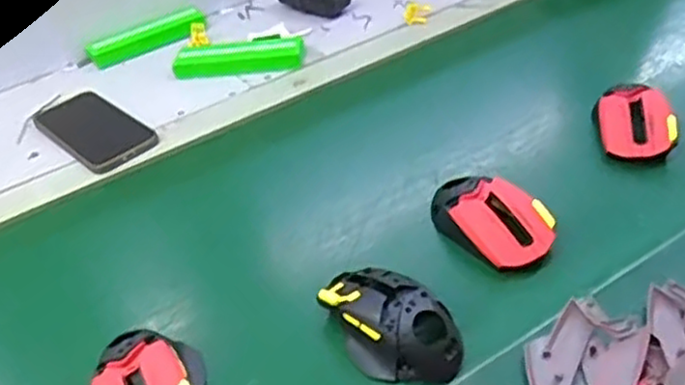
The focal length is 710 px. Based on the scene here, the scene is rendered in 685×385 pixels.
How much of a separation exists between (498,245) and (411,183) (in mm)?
131

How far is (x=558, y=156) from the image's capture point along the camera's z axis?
64.4 cm

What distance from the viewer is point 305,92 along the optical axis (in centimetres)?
76.2

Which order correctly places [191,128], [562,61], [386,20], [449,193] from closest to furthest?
[449,193], [191,128], [386,20], [562,61]

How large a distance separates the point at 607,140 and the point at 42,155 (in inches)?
22.22

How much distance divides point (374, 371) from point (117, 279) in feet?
1.76

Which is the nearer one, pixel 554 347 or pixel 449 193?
pixel 554 347

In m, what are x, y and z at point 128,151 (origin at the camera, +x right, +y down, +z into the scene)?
(-0.217, -0.041, 0.728)

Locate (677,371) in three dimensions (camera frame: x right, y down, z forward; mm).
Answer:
(208, 112, 440)

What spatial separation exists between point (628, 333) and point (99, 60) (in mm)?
703

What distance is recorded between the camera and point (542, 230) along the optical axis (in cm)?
55.5

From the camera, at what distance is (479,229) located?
558 mm

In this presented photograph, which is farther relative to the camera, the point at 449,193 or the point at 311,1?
the point at 311,1

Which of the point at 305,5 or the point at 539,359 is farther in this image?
the point at 305,5

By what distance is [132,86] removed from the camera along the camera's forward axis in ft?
2.71

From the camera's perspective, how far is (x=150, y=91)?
0.82m

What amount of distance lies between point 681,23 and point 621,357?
507 millimetres

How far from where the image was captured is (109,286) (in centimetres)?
92.4

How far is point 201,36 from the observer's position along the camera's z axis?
0.90m

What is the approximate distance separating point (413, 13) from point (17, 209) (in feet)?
1.62

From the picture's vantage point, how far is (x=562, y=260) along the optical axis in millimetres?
560

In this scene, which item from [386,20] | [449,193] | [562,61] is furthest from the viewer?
[562,61]

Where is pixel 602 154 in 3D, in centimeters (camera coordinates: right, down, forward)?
(23.6, -3.4, 64.4)
